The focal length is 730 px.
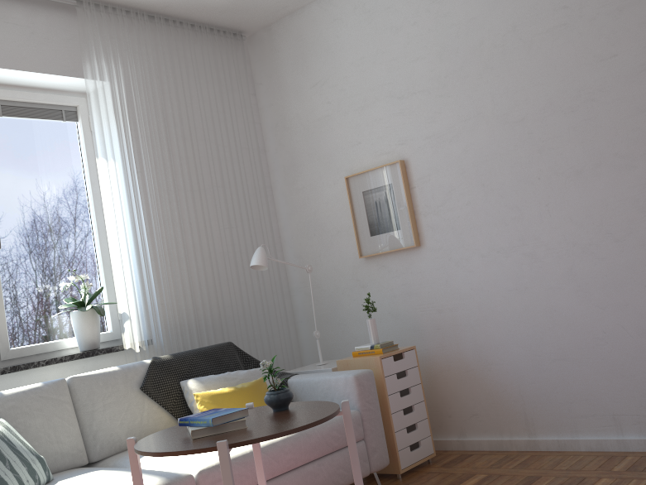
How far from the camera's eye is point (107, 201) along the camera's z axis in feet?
13.2

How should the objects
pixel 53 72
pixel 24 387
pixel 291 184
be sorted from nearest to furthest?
1. pixel 24 387
2. pixel 53 72
3. pixel 291 184

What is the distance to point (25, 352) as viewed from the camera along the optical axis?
3.81m

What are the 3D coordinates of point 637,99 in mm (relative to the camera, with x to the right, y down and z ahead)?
(1506, -684, 3522)

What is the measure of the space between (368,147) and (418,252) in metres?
0.73

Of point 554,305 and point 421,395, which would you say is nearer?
point 554,305

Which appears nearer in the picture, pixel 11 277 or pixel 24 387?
pixel 24 387

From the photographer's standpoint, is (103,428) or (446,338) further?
(446,338)

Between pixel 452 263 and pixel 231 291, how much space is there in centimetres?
137

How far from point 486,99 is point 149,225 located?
2019 mm

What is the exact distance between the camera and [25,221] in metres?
3.97

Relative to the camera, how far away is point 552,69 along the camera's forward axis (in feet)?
12.4

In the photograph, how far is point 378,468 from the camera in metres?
3.66

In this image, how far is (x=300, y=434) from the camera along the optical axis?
3306mm

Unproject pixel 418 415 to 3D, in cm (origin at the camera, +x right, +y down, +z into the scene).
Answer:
(52, 94, 405)

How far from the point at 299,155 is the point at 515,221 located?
161 centimetres

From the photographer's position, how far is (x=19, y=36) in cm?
385

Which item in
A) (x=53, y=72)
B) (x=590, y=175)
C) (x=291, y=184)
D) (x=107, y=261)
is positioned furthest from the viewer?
(x=291, y=184)

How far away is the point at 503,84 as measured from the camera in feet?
13.0

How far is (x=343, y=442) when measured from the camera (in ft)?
11.5

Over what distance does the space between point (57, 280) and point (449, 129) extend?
2.36 m

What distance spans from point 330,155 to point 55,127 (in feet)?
5.56

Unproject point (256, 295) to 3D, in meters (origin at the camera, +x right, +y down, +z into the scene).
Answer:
(-0.43, 0.34, 4.73)
